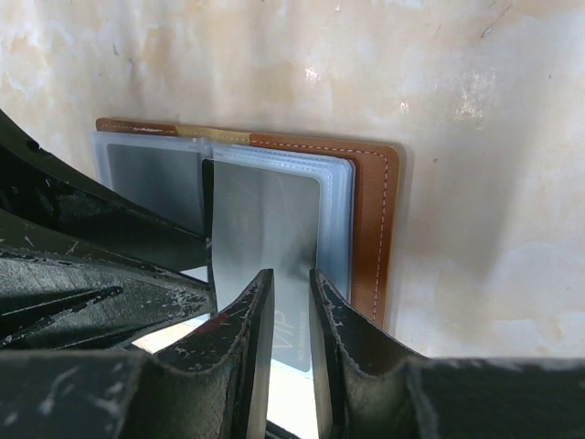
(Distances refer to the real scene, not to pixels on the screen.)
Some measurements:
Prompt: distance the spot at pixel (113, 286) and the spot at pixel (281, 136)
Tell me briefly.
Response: Around 8.1 centimeters, point to point.

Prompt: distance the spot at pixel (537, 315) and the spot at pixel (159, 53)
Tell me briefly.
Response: Around 17.6 centimeters, point to point.

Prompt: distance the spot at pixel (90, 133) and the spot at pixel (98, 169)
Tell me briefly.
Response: Around 2.0 centimeters, point to point.

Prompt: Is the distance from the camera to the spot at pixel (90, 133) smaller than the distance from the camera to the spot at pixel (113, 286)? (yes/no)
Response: No

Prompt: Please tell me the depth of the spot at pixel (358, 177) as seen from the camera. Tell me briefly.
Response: About 13.3 centimeters.

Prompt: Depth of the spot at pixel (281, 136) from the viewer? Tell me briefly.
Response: The camera is 15.0 centimeters from the spot at pixel (281, 136).

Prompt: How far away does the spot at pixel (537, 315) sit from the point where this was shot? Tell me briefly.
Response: That's 11.9 centimeters.

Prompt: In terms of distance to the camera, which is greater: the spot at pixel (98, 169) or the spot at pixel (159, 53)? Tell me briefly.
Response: The spot at pixel (98, 169), it's more distant.

